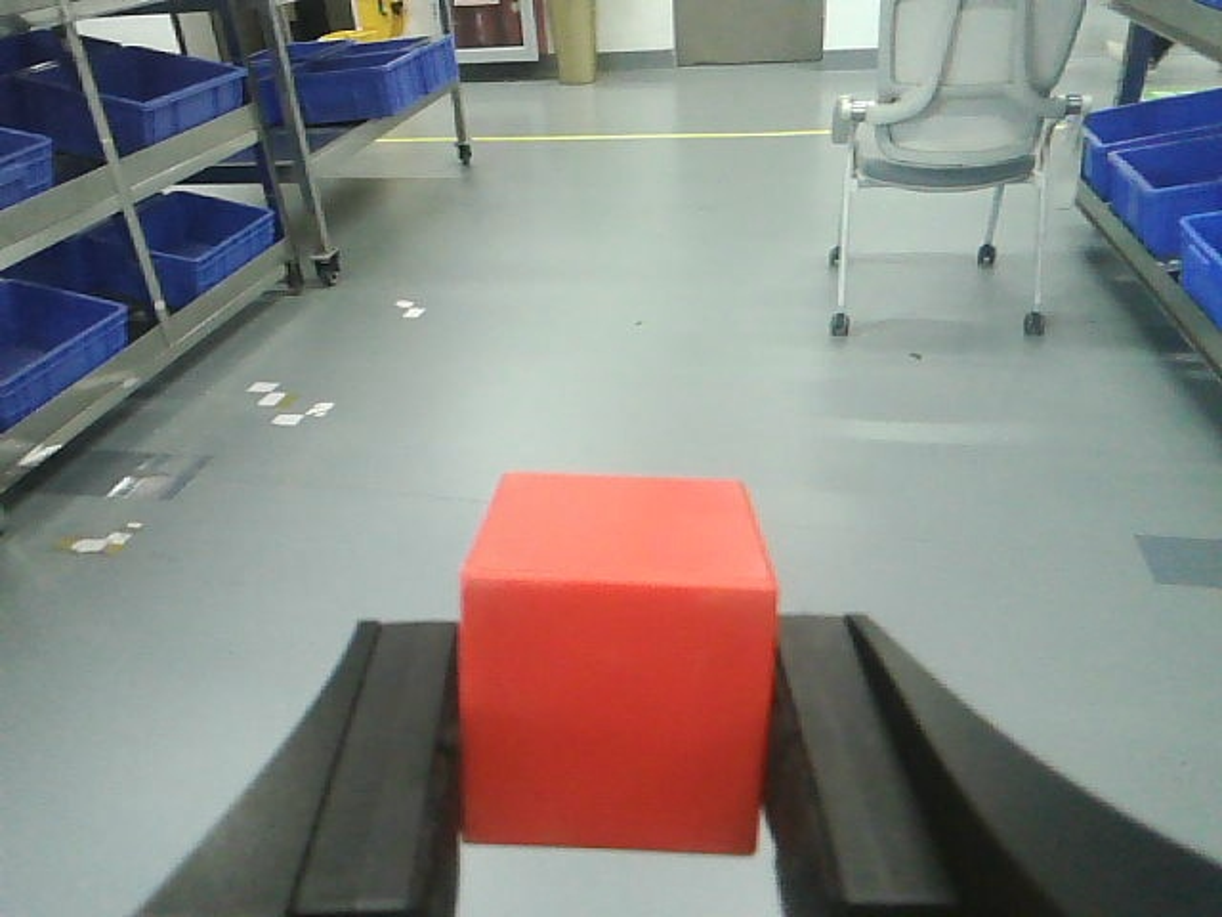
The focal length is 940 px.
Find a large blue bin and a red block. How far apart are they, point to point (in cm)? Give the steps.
Large blue bin: at (1180, 115), depth ≈ 251.6 cm
Red block: at (617, 635), depth ≈ 9.6 cm
Offset in the image plane ≈ 175.1 cm
Depth offset = 251.6 - 9.6 = 242.0 cm
Straight-line distance = √(offset in the image plane² + depth offset²) = √(175.1² + 242.0²) = 298.7 cm
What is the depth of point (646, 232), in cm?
318.4
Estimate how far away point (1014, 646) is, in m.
1.437
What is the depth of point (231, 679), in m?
1.511
